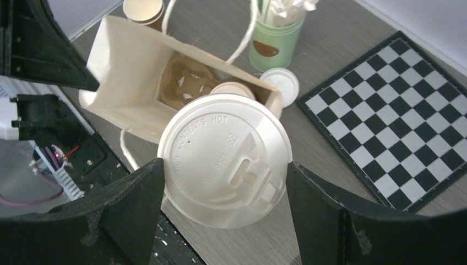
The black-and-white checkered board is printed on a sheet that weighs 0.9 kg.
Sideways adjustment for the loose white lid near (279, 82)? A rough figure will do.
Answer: Right by 115 millimetres
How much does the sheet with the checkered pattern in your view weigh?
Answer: The checkered sheet weighs 0.9 kg.
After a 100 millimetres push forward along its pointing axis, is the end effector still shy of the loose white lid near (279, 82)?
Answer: Yes
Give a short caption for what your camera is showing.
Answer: Gripper holding a round white lid above a cluttered table
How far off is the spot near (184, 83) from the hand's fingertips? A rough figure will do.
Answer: 366 millimetres
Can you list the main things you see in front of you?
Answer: white lid, checkerboard, pale open holder, green container, small white disc, electronics with wires, table
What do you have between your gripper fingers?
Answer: a round white lid with raised markings
